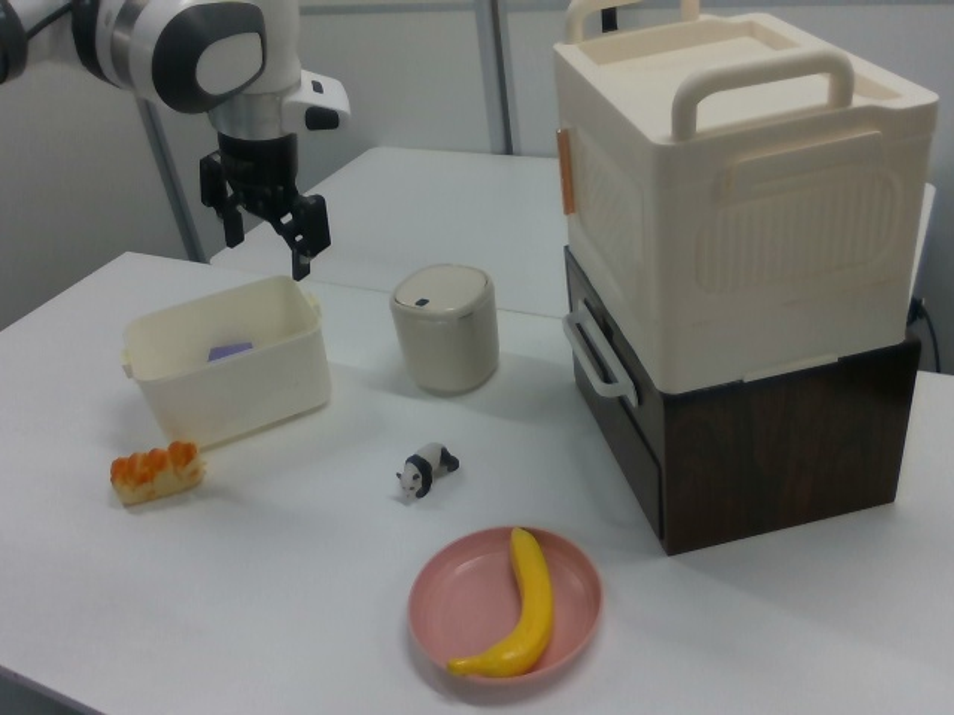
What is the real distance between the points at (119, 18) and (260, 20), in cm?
10.9
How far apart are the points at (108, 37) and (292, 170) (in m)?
0.223
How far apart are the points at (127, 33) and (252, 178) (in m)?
0.195
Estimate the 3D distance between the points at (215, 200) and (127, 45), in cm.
27.2
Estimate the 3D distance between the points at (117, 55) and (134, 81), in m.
0.022
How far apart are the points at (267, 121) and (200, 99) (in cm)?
10.3
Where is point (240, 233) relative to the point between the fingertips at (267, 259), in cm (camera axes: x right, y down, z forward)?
-3.2, -3.1, 1.1
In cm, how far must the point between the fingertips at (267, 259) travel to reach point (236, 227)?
4.9
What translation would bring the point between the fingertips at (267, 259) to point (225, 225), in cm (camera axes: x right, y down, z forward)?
-4.2, -3.5, -1.2
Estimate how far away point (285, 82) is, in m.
0.815
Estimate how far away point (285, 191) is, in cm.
89.4
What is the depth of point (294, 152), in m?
0.882
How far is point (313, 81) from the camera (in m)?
0.861
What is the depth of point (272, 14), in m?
0.764
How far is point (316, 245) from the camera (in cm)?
92.0
